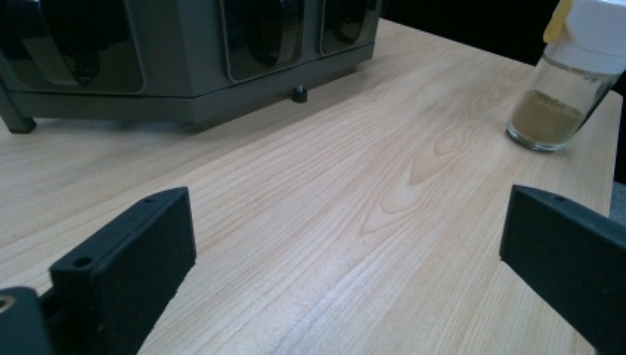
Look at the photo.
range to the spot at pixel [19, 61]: 20 cm.
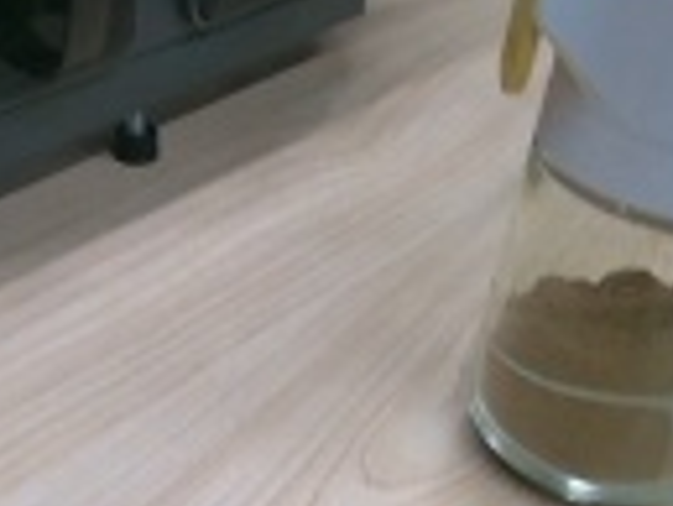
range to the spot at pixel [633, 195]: 25 cm.
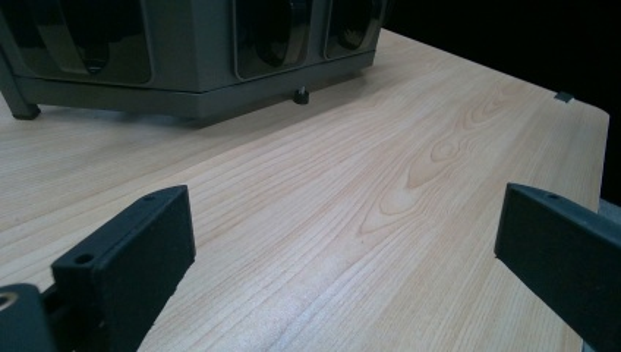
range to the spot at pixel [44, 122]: 24 cm.
